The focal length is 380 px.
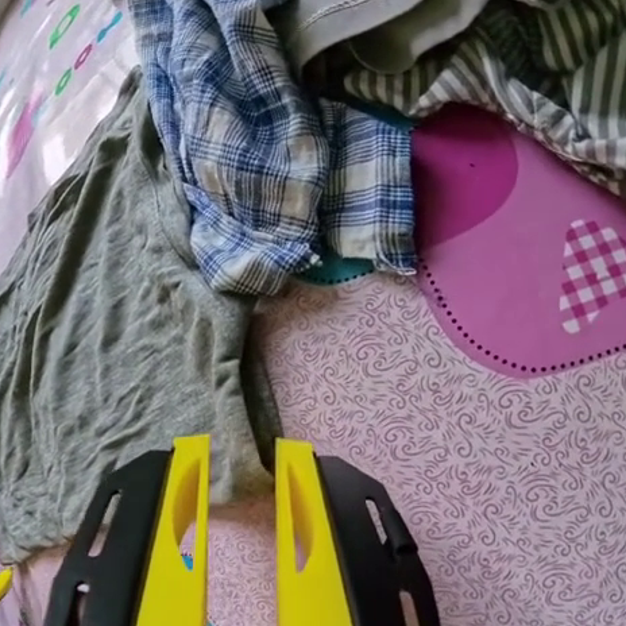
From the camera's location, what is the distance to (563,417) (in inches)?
5.24

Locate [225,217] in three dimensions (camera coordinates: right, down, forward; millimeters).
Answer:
(-44, -52, 204)

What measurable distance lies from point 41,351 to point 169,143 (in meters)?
0.22

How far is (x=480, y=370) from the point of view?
0.495ft

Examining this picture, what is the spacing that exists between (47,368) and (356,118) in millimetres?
306

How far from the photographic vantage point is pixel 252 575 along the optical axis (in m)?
0.17

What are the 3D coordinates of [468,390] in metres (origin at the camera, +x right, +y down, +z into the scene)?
(0.065, 0.028, 0.151)

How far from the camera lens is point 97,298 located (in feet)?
0.89

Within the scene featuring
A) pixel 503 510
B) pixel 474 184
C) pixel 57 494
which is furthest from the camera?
pixel 57 494

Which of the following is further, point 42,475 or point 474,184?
point 42,475

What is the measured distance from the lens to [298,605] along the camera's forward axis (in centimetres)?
5.6

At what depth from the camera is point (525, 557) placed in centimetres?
12.4

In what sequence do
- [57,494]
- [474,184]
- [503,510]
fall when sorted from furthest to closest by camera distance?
[57,494] → [474,184] → [503,510]

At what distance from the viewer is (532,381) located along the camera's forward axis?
14.1 centimetres

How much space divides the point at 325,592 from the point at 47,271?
368 millimetres

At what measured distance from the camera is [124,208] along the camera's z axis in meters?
0.27

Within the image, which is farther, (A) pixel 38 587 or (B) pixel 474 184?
(A) pixel 38 587

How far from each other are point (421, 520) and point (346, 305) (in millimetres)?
102

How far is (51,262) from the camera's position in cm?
30.5

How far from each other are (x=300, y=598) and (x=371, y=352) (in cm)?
12.3

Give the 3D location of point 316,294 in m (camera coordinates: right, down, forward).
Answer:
(0.002, -0.009, 0.189)

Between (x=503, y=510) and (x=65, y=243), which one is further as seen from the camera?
(x=65, y=243)

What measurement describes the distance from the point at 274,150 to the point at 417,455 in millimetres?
151
